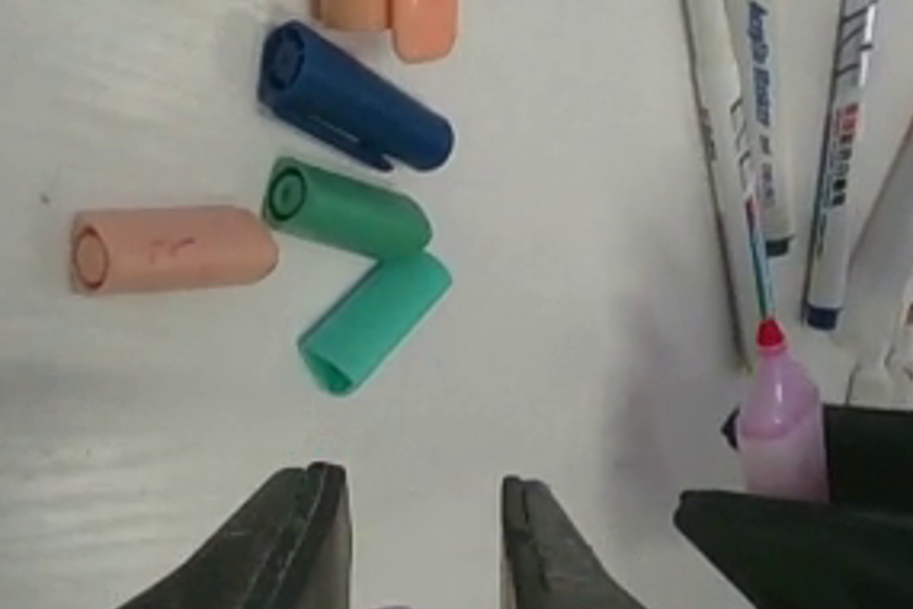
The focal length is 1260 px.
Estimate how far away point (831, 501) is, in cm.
30.4
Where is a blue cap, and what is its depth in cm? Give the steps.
Location: (315, 88)
Endpoints: (327, 142), (373, 73)
Apparent span = √((373 - 327)² + (142 - 73)²) = 83 px
Real span ≈ 1.4 cm
Distance = focal length × real span / apparent span = 1260 × 1.4 / 83 = 21.3 cm
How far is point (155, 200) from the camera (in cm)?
19.2
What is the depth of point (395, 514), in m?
0.256
